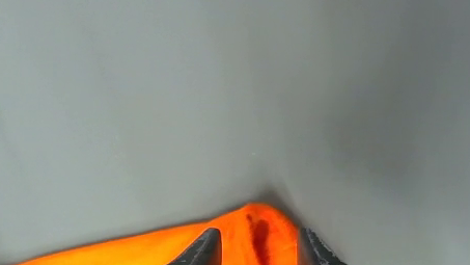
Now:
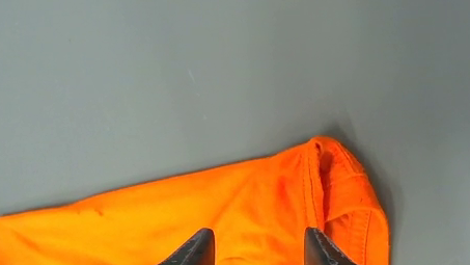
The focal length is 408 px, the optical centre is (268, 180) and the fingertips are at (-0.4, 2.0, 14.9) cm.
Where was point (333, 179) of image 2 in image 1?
[270, 249]
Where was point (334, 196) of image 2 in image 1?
out of view
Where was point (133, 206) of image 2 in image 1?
out of view
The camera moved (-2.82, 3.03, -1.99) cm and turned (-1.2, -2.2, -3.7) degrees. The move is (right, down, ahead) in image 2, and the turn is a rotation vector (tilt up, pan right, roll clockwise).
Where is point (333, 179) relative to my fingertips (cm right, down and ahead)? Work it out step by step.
In image 1: (270, 249)
Lens distortion: small
With the camera's turn undone = (270, 249) rotated by (1.2, 2.2, 3.7) degrees = (281, 241)
Shift in y = 241 - 179 = 62 px
Pixels from centre = 241 - 180 = 61 px
Depth = (focal length × move down - pixels from centre × move ahead) / shift = (408 × 3.03 - 61 × (-1.99)) / 62 = (1236.24 - (-121.39)) / 62 = 1357.63 / 62 = 21.9 cm
Right of the camera = (x - centre x) × depth / focal length = (333 - 268) × 21.9 / 408 = 3.5 cm
Down from the camera = (y - centre y) × depth / focal length = (179 - 180) × 21.9 / 408 = -0.1 cm
From the fingertips = (right, down, depth) - fingertips = (3.5, -0.1, 21.9) - (-0.4, 2.0, 14.9) = (3.9, -2.1, 7.0) cm
Between the fingers? no
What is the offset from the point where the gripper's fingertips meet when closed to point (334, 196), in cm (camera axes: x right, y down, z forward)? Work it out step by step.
In image 1: out of view, so can't triangulate
Depth ≈ 21.8 cm
Right of the camera = (x - centre x) × depth / focal length = (334 - 268) × 21.8 / 408 = 3.5 cm
Down from the camera = (y - centre y) × depth / focal length = (196 - 180) × 21.8 / 408 = 0.9 cm
From the fingertips = (right, down, depth) - fingertips = (3.5, 0.9, 21.8) - (-0.4, 2.0, 14.9) = (3.9, -1.1, 6.9) cm
Between the fingers? no
